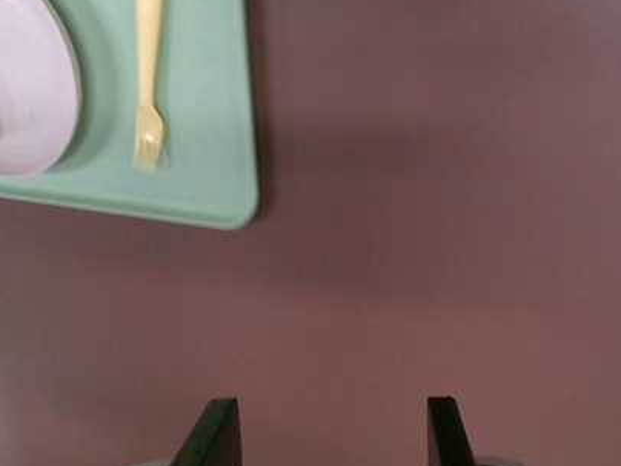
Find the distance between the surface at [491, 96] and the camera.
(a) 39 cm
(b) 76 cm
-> a
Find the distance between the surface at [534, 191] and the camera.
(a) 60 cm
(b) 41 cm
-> b
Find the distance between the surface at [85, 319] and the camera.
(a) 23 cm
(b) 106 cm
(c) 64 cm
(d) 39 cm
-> c
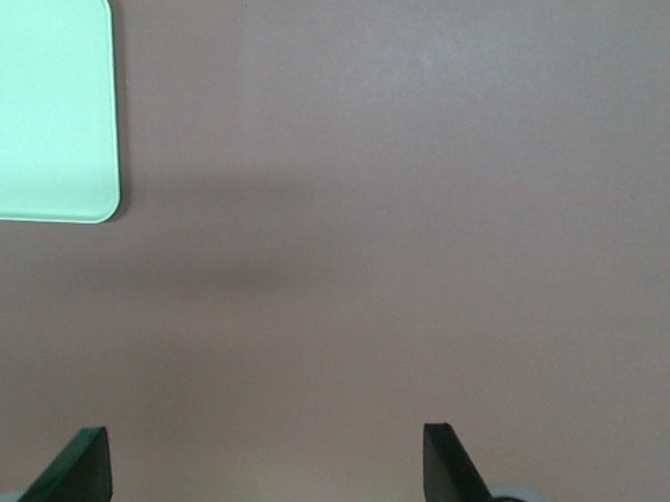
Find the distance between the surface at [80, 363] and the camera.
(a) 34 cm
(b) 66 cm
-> b
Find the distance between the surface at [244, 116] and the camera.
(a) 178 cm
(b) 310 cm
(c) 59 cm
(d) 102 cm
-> c
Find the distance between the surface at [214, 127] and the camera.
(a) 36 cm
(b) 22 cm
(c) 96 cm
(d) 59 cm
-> d
